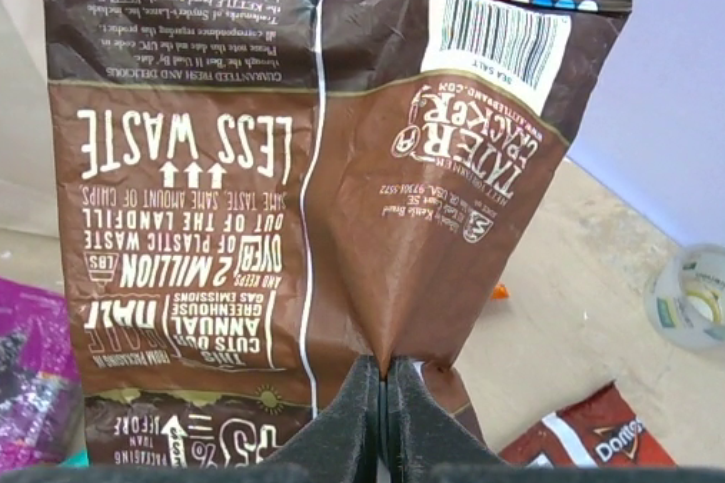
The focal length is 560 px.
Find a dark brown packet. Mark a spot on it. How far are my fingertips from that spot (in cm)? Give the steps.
Where the fingertips would meet: pixel (384, 365), depth ~ 15.0 cm
Dark brown packet: pixel (383, 299), depth ~ 13.6 cm
Forward = object depth - fingertip depth = 13.6 - 15.0 = -1.4 cm
Right of the fingertips ~ 0.0 cm
Down from the fingertips ~ -1.7 cm
Distance = sqrt(forward**2 + right**2 + down**2) = sqrt((-1.4)**2 + 0.0**2 + (-1.7)**2) = 2.2 cm
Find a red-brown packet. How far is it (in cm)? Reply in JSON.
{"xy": [597, 433], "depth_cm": 47.3}
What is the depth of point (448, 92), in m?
0.140
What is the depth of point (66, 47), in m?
0.161
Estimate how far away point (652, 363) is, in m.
0.530
